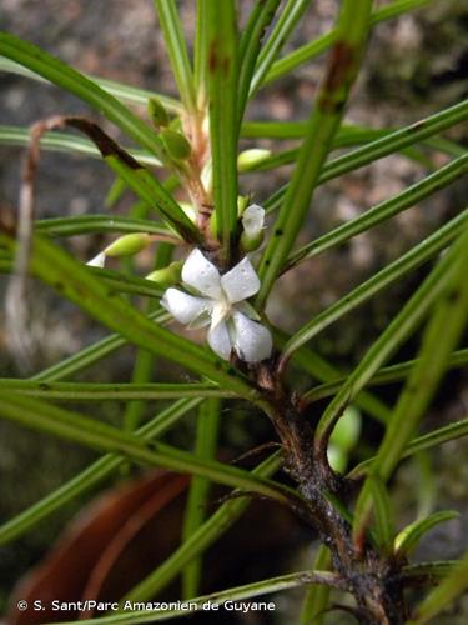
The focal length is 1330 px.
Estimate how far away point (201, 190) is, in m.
0.14
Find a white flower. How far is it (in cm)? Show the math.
Position in the image: (221, 308)
Edge pixels: (184, 265), (266, 358)
Size in the image = sqrt((266 - 184)^2 + (358 - 265)^2) = 124 px
Physical size ≈ 1.2 cm
Distance from the camera = focal length * physical size / size in the image = 1330 * 1.2 / 124 = 12.9 cm
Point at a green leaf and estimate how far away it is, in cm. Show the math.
Position in the image: (200, 489)
Edge pixels: (187, 596), (212, 399)
Size in the image = sqrt((212 - 187)^2 + (596 - 399)^2) = 199 px
Physical size ≈ 2.5 cm
Distance from the camera = focal length * physical size / size in the image = 1330 * 2.5 / 199 = 16.7 cm
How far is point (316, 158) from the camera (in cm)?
10.9
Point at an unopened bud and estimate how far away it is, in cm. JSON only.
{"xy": [252, 228], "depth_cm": 13.0}
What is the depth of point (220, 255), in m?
0.13
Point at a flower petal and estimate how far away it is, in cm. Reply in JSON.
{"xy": [251, 339], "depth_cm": 12.8}
